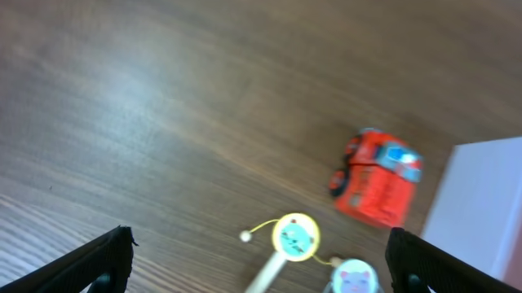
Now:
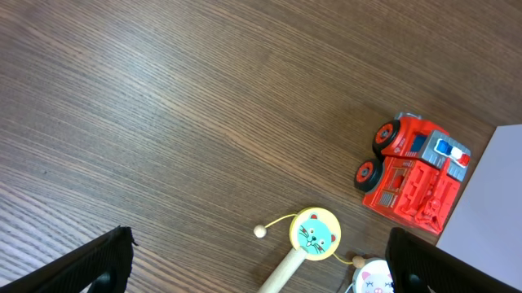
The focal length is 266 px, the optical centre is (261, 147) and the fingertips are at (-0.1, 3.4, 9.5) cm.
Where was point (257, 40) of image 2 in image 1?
[240, 70]
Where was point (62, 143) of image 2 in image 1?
[67, 161]
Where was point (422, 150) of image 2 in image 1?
[379, 157]
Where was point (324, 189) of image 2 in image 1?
[302, 197]
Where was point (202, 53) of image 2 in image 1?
[193, 81]
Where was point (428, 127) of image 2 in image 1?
[386, 139]
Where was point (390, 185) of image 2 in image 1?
[357, 189]
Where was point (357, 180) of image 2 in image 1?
[330, 187]
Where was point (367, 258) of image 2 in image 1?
[343, 258]
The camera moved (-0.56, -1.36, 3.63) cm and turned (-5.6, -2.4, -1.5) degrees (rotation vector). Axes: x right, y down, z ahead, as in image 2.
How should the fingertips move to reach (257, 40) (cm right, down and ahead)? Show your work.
In image 1: (240, 70)
Lens distortion: small
With the camera's turn undone = (240, 70) rotated by (5.6, 2.4, 1.5) degrees = (253, 41)
Shift in x = 253 - 257 = -4 px, too small to triangulate
Estimated depth: about 26.0 cm
Right of the camera = (x - centre x) * depth / focal length = (257 - 261) * 26.0 / 266 = -0.4 cm
Down from the camera = (y - centre y) * depth / focal length = (40 - 147) * 26.0 / 266 = -10.5 cm
Offset = (right, down, depth) - fingertips = (-0.4, -10.5, 26.0) - (-0.1, 3.4, 9.5) = (-0.3, -13.9, 16.5) cm
Is that point where the fingertips would close? no
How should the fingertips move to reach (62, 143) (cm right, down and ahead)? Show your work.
In image 1: (67, 161)
Lens distortion: small
With the camera's turn undone = (67, 161) rotated by (5.6, 2.4, 1.5) degrees = (84, 130)
Shift in x = 84 - 62 = 22 px
Pixels from centre = 84 - 261 = -177 px
Depth = (focal length * move right - pixels from centre * move ahead) / shift = (266 * (-0.56) - (-177) * 3.63) / 22 = (-148.96 - (-642.51)) / 22 = 493.55 / 22 = 22.4 cm
Right of the camera: about -17.0 cm
Down from the camera: about -0.3 cm
Offset = (right, down, depth) - fingertips = (-17.0, -0.3, 22.4) - (-0.1, 3.4, 9.5) = (-16.9, -3.7, 12.9) cm
Is that point where the fingertips would close? no
